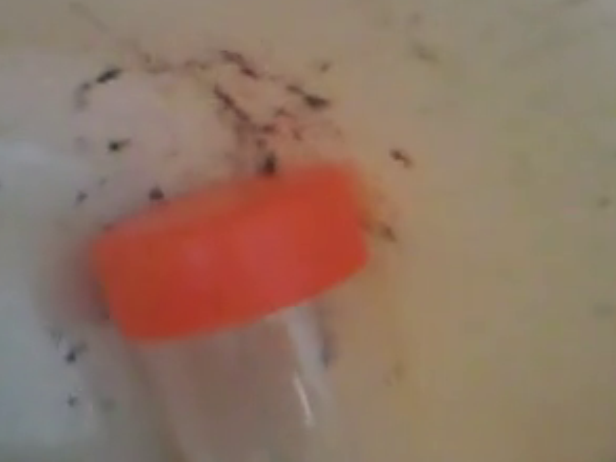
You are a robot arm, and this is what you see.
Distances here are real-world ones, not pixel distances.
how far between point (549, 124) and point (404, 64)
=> 18 mm
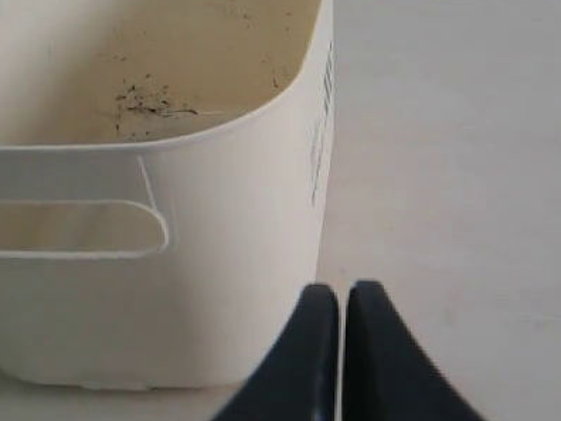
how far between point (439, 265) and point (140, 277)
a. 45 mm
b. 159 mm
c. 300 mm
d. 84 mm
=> b.
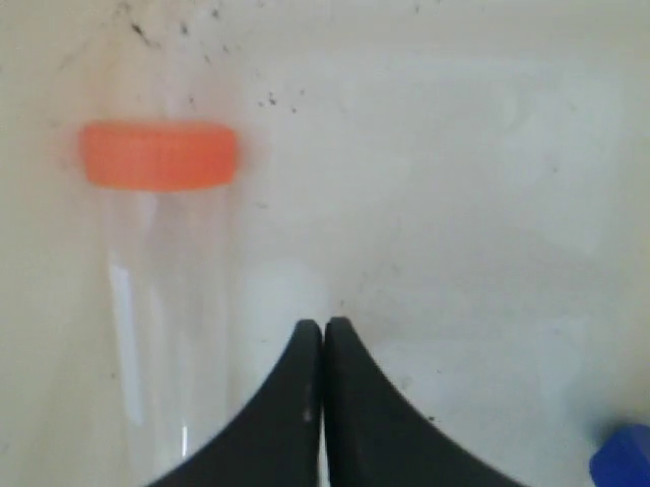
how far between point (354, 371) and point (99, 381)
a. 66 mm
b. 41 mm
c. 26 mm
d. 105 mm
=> d.
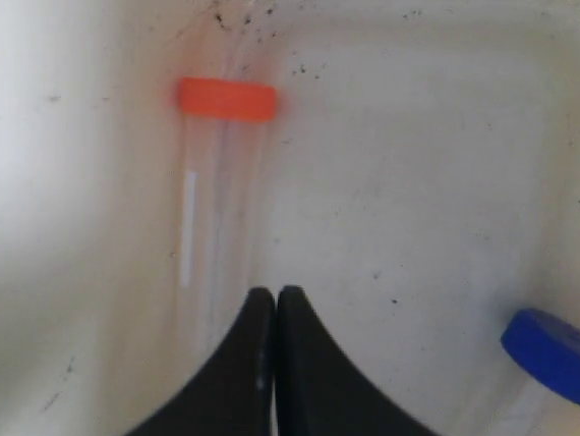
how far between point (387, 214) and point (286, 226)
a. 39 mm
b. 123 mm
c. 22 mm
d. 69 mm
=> a.
